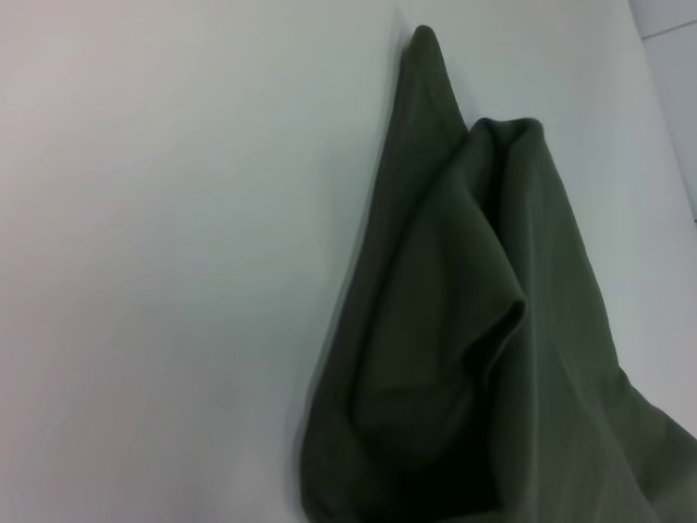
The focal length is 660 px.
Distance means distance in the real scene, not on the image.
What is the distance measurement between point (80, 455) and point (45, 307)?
28 mm

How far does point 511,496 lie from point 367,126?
0.423 feet

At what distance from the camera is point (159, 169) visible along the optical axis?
14.9 centimetres

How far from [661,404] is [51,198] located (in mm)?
622

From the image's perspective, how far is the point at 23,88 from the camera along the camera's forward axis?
0.408 feet

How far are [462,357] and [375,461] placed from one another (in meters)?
0.040

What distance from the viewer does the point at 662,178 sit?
87.8cm

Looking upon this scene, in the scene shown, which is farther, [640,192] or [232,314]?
[640,192]

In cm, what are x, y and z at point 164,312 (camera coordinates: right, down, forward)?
(-3.8, 1.0, 14.3)

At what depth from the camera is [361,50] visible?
0.784 ft

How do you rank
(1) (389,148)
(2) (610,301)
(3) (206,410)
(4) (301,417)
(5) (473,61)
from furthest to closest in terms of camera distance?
(2) (610,301) → (5) (473,61) → (1) (389,148) → (4) (301,417) → (3) (206,410)

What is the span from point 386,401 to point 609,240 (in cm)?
41.5

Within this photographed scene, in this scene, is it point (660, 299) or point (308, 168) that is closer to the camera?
point (308, 168)

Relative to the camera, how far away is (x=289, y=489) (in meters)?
0.167

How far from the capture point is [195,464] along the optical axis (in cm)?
14.3

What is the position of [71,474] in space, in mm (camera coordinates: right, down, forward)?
(-48, 37, 119)

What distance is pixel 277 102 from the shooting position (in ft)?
0.625

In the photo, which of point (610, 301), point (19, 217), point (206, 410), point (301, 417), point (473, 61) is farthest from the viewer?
point (610, 301)

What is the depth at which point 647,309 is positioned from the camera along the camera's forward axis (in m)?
0.639

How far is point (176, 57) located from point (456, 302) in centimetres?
10.7

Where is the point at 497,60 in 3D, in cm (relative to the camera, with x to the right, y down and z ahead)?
(8.7, -11.5, 37.3)

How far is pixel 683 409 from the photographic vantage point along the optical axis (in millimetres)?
726
